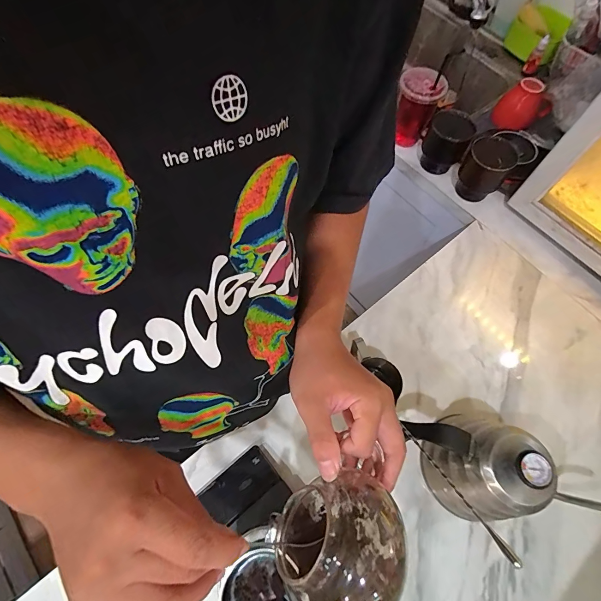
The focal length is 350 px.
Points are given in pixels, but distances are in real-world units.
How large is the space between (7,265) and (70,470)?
14.1 cm

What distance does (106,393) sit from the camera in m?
0.26

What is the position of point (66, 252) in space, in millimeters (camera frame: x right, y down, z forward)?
(-119, -24, 175)

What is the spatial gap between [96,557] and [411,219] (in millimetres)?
800

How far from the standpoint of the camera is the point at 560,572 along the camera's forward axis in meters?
0.44

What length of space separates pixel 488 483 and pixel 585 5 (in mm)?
1059

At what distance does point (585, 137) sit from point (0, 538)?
1703mm

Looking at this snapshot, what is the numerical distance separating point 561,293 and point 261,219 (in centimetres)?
61.4

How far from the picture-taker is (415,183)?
0.74 meters

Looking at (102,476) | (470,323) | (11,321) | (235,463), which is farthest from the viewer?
(470,323)

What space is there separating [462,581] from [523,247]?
543 millimetres

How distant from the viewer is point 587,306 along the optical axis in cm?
58.9

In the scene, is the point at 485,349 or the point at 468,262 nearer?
the point at 485,349

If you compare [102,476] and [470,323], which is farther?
[470,323]

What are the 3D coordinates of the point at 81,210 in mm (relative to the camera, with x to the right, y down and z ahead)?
(-107, -44, 169)

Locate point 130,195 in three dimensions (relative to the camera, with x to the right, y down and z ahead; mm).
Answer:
(-86, -53, 175)

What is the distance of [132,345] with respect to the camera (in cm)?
22.1

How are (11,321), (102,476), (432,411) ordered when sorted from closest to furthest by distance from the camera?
(11,321), (102,476), (432,411)

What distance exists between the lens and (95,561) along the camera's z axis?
190mm

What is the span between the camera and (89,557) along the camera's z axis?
19.3cm

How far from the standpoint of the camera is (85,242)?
0.18m

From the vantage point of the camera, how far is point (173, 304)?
236 millimetres

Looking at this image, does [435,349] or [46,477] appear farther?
[435,349]
